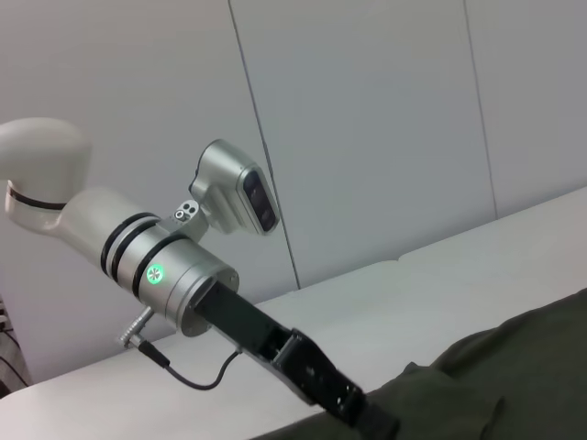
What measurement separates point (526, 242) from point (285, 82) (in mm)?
425

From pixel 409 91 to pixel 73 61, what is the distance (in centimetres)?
49.5

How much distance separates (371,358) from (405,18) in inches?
21.54

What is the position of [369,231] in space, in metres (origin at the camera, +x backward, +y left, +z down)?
(-0.906, -0.115, 0.015)

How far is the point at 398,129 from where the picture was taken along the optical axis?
0.894 metres

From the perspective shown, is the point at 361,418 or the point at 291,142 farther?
the point at 291,142

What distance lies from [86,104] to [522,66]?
0.702m

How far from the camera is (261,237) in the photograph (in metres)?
0.841

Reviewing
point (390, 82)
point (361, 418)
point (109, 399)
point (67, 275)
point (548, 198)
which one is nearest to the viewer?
point (361, 418)

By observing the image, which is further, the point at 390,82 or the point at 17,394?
the point at 390,82

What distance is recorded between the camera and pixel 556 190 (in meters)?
1.020

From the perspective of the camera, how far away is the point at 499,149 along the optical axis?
38.04 inches

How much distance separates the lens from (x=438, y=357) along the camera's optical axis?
54.1 cm

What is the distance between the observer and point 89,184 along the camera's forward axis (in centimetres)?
75.2

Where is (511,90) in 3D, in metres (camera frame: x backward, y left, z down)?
(-0.954, -0.361, -0.225)

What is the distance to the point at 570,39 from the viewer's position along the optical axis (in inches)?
38.43

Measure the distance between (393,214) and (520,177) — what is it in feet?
0.842

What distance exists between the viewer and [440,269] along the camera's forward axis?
802 mm

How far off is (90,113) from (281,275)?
14.14 inches

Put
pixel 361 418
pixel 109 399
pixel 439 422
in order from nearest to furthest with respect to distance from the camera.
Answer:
1. pixel 361 418
2. pixel 439 422
3. pixel 109 399

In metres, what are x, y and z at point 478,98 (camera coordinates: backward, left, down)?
(-0.935, -0.300, -0.207)

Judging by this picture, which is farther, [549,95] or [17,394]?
[549,95]

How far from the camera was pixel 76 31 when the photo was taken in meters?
0.715
